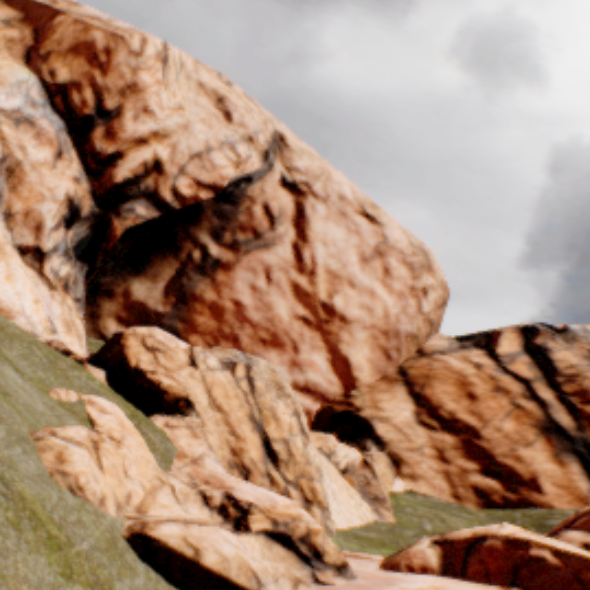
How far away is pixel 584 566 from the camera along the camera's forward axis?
50.3 ft

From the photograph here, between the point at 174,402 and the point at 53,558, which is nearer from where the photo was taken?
the point at 53,558

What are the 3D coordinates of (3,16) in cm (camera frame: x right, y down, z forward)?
(-1363, -1293, 3159)

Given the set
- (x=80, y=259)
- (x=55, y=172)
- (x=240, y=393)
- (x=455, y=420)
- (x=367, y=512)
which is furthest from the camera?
(x=455, y=420)

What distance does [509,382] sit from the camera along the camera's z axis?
127 ft

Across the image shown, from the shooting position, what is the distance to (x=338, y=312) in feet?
126

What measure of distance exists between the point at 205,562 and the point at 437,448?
24.6 meters

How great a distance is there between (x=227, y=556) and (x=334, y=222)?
93.3 ft

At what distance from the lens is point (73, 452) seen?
12423mm

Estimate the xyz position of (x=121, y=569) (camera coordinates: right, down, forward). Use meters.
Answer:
(-2.84, 4.47, 10.89)

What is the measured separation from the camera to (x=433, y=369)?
39.5m

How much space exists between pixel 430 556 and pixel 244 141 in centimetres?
2371

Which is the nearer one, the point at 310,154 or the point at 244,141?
the point at 244,141

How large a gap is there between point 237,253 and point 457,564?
22.1 meters

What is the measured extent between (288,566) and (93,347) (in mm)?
18889

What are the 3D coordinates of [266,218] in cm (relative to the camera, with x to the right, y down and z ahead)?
(-171, -394, 3708)

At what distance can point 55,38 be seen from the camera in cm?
3096

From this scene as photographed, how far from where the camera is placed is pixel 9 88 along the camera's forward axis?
2845cm

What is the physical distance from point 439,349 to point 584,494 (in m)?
11.1

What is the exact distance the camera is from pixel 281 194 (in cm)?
3777

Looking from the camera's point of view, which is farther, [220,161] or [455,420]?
[455,420]

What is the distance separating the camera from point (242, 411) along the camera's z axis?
22.3 metres

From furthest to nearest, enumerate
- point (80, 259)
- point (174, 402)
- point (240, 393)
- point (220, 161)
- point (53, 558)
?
1. point (220, 161)
2. point (80, 259)
3. point (240, 393)
4. point (174, 402)
5. point (53, 558)
